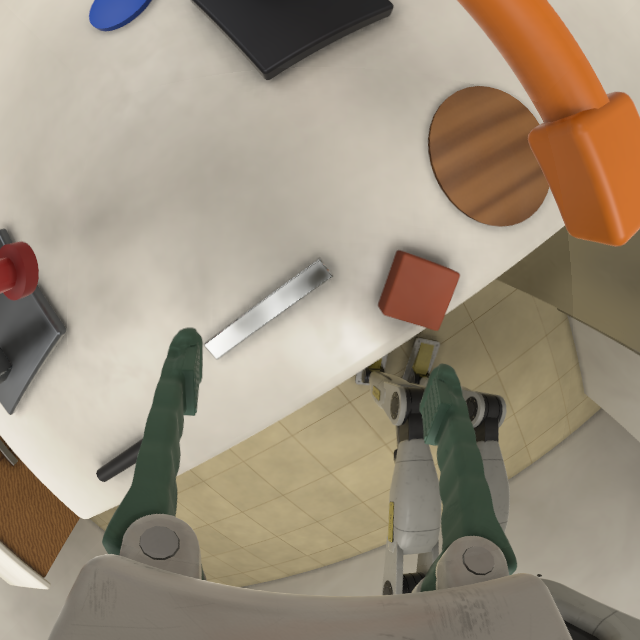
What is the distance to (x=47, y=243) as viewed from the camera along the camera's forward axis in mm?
190

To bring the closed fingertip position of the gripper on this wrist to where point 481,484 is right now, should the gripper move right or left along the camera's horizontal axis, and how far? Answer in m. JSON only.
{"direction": "right", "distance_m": 0.056}

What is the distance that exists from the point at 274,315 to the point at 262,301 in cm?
1.2

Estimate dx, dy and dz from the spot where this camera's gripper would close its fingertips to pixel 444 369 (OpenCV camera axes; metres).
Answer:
(0.069, -0.003, -0.012)

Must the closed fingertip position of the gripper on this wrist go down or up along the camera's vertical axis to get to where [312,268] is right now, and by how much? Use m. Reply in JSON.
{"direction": "up", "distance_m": 0.061}

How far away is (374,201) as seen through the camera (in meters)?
0.188

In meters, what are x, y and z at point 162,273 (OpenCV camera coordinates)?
(-0.108, -0.032, 0.201)

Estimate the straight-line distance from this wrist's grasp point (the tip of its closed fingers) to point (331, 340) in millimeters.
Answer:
47

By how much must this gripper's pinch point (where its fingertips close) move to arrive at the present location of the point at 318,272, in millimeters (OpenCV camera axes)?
(1, -58, 22)

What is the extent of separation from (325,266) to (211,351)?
0.097m

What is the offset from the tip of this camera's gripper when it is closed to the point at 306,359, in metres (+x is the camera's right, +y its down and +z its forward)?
(-0.007, -0.002, 0.048)

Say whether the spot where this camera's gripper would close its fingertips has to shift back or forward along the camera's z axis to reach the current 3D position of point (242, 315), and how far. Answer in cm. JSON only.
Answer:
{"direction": "forward", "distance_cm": 3.1}

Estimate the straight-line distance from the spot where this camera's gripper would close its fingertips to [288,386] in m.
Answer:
0.062

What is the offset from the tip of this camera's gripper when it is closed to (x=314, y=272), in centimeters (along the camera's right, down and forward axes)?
(-0.1, -5.8, 2.2)

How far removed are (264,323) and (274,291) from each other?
0.022m

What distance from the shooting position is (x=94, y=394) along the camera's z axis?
0.767 ft

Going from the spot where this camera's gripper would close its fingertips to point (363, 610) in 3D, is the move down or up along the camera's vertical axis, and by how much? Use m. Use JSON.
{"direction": "down", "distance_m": 0.021}

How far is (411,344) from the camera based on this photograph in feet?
3.992

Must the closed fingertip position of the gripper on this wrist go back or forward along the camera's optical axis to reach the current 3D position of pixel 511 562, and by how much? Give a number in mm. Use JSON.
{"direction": "back", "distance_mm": 116}

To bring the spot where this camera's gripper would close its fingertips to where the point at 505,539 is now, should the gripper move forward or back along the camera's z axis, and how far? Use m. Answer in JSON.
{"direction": "back", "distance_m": 0.108}
